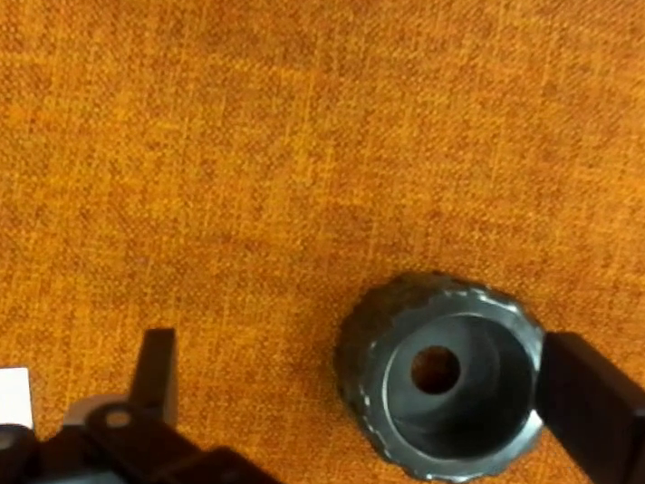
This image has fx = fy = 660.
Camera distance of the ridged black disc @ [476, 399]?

roughly 8in

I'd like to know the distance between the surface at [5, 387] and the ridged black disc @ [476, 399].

roughly 6in

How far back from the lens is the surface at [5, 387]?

roughly 8in

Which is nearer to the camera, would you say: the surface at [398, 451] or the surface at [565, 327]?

the surface at [398, 451]

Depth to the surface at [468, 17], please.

roughly 9in

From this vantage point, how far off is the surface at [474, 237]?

roughly 9in

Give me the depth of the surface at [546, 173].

roughly 9in

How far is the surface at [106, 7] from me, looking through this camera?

roughly 8in

